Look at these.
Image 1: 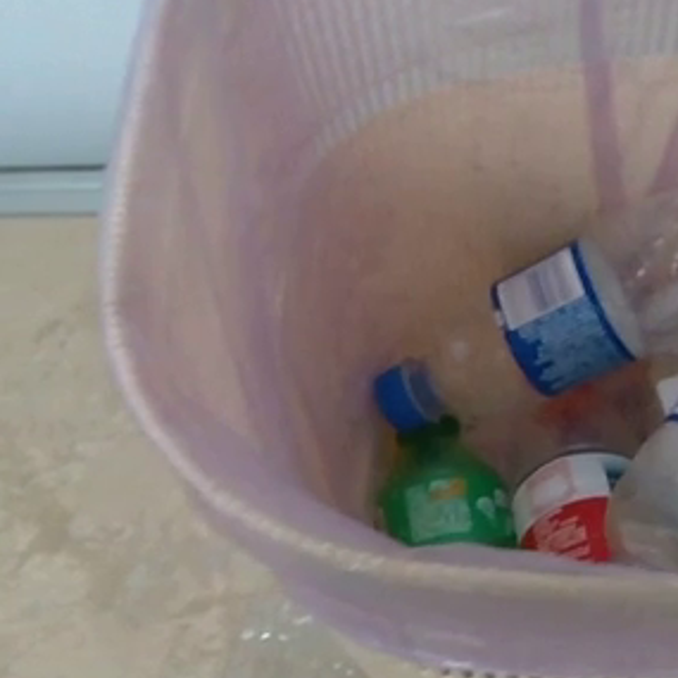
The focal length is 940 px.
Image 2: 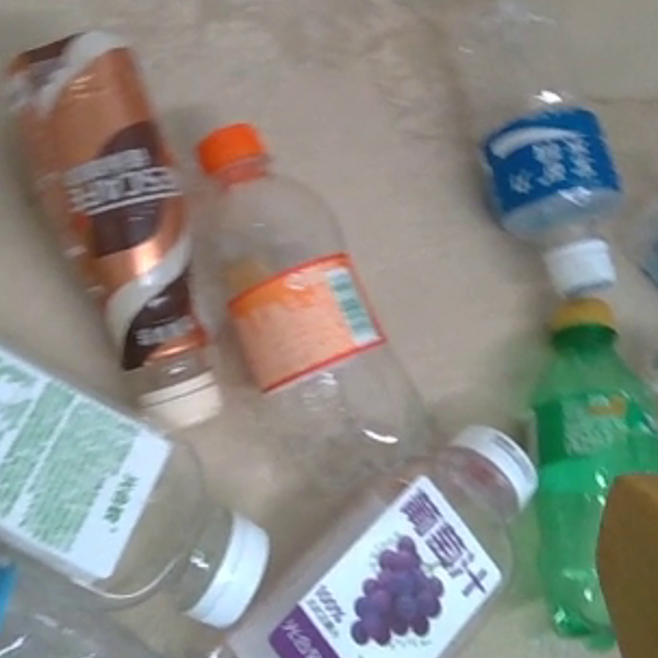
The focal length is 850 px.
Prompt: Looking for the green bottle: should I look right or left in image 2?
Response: right

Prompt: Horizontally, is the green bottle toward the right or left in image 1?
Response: right

